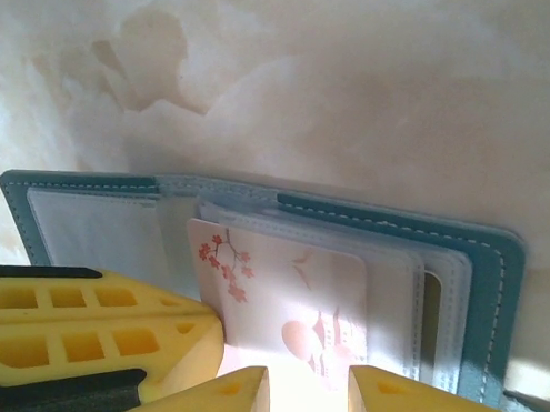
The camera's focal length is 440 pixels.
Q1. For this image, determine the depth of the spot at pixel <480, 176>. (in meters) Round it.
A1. The camera is 0.08 meters from the spot at pixel <480, 176>.

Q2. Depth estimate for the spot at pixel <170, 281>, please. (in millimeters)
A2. 137 millimeters, roughly.

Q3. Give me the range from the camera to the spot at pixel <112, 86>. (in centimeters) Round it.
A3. I'd say 14 centimeters.

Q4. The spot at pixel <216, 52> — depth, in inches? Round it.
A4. Depth: 4 inches.

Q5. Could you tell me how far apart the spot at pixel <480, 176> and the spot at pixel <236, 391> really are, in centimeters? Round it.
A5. About 6 centimeters.

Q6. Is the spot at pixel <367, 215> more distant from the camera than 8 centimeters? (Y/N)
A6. Y

